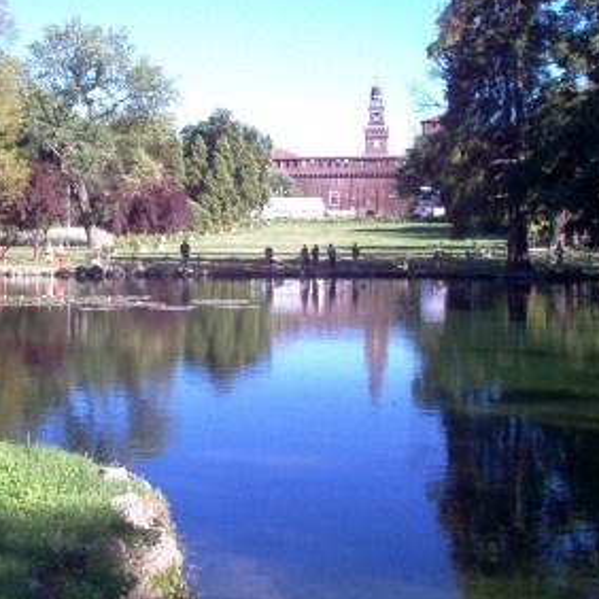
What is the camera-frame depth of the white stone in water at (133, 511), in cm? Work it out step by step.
Edges: (118, 494), (151, 529)
Actual span across the line of sight ~ 35.6 cm
Apparent span = sqrt((151 - 118)**2 + (529 - 494)**2) = 48 px
Focal length ~ 1110 px
Distance from the camera = focal length * actual span / apparent span = 1110 * 35.6 / 48 = 823.2 cm
